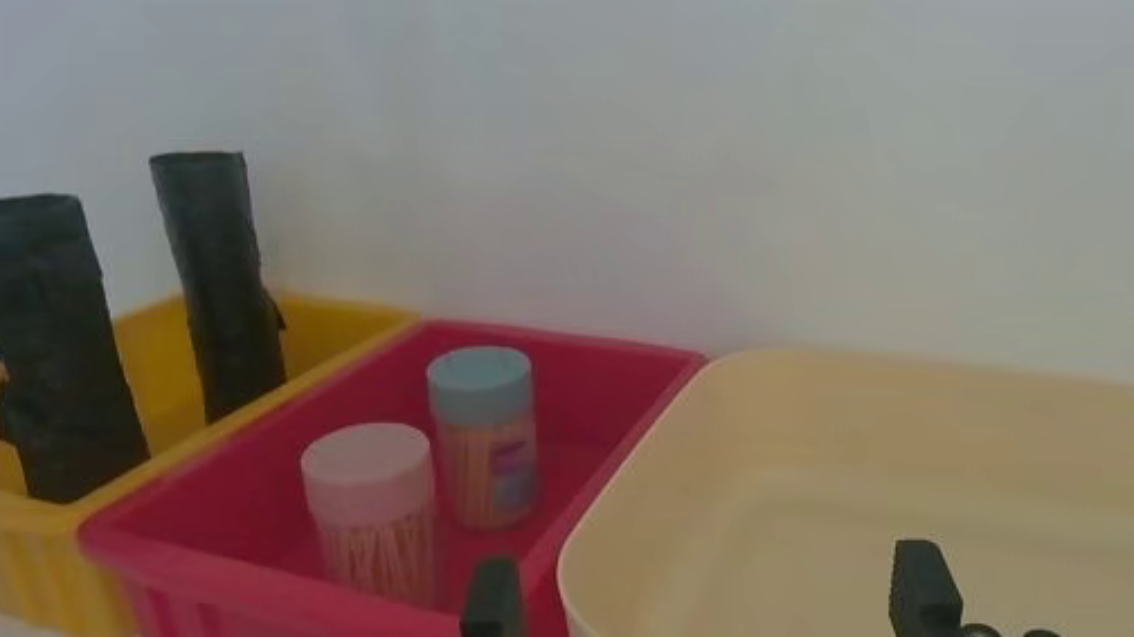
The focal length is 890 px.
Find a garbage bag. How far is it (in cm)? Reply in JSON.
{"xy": [205, 201], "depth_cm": 45.8}
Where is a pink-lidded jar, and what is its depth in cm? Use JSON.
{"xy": [370, 471], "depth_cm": 33.8}
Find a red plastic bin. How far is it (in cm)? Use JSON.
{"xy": [214, 512], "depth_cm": 37.7}
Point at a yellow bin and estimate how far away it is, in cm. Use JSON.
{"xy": [21, 566], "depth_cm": 36.4}
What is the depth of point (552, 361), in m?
0.495
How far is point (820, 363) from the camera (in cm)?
45.5
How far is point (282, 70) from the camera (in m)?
0.511
